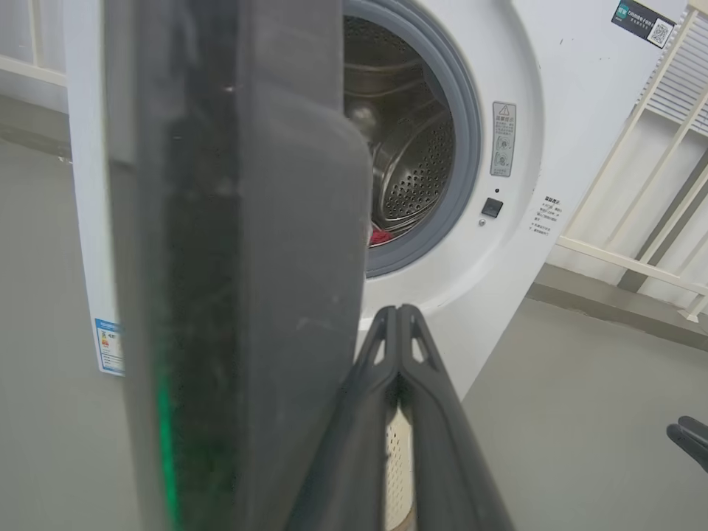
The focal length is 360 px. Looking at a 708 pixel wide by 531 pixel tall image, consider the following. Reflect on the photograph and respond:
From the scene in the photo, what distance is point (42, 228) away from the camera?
85.0 cm

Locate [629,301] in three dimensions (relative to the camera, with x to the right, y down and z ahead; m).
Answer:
(1.098, 0.147, 1.315)

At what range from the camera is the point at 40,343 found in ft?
2.155

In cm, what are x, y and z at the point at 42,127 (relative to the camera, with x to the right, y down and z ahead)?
(-82.1, -36.4, 99.8)

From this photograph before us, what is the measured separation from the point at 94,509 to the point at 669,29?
83.7cm

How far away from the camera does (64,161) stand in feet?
3.299

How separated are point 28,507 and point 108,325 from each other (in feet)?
0.758

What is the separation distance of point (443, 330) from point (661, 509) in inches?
24.66

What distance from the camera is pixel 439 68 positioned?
35.1 centimetres

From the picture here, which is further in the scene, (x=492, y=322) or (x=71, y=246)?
(x=71, y=246)

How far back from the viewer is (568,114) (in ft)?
1.142

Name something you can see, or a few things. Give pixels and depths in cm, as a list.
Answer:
- washing machine (573, 110): 34.6 cm

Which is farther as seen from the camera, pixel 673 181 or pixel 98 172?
pixel 673 181

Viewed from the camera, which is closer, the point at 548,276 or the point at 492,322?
the point at 492,322

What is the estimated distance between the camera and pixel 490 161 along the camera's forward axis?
1.305 ft

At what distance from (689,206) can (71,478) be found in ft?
5.666

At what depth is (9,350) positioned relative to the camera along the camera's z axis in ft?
2.066

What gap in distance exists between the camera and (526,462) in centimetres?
66.2
